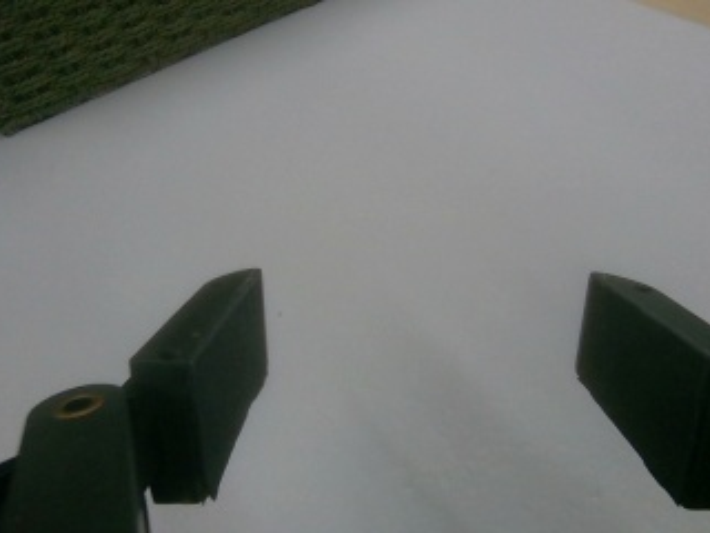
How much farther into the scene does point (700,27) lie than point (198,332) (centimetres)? About 26.6 centimeters
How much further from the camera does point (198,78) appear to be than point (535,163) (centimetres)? About 9.0 centimeters
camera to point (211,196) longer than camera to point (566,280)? Yep
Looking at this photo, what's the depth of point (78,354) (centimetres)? About 23.0 centimeters
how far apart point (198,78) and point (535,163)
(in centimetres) About 25.2 centimeters
